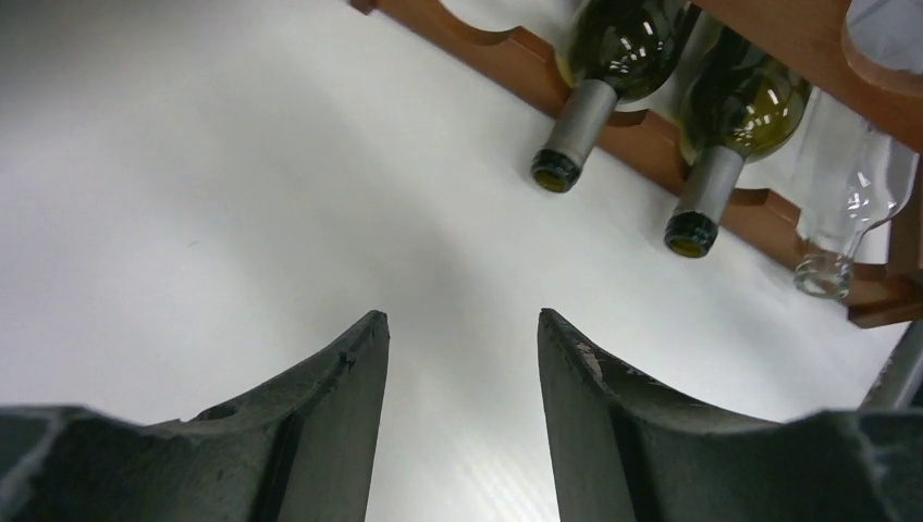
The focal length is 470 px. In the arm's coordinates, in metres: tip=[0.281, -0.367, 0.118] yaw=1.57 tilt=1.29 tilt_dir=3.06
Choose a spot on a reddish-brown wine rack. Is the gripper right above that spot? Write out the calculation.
Reddish-brown wine rack: at (792, 27)
Spot straight below the gripper: (414, 375)
Gap right in the picture ≈ 0.147 m
Gap up in the picture ≈ 0.137 m
Picture right, in the arm's axes = (cos(yaw), sin(yaw)) = (cos(1.57), sin(1.57)) = (0.001, 1.000)
Picture up, in the arm's axes = (-sin(yaw), cos(yaw)) = (-1.000, 0.001)
Move = gap right × picture right + gap up × picture up = 0.147 × (0.001, 1.000) + 0.137 × (-1.000, 0.001) = (-0.137, 0.147) m
New position = tip + move = (0.281, -0.367) + (-0.137, 0.147) = (0.144, -0.220) m
Distance to move = √((-0.137)² + 0.147²) = 0.201 m
Lined up (within 0.02 m)? 0.201 ≥ 0.02, so no
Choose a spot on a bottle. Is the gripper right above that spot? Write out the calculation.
Bottle: at (619, 53)
Spot straight below the gripper: (414, 375)
Gap right in the picture ≈ 0.108 m
Gap up in the picture ≈ 0.183 m
Picture right, in the arm's axes = (cos(yaw), sin(yaw)) = (cos(1.57), sin(1.57)) = (0.001, 1.000)
Picture up, in the arm's axes = (-sin(yaw), cos(yaw)) = (-1.000, 0.001)
Move = gap right × picture right + gap up × picture up = 0.108 × (0.001, 1.000) + 0.183 × (-1.000, 0.001) = (-0.183, 0.108) m
New position = tip + move = (0.281, -0.367) + (-0.183, 0.108) = (0.098, -0.259) m
Distance to move = √((-0.183)² + 0.108²) = 0.212 m
Lined up (within 0.02 m)? 0.212 ≥ 0.02, so no
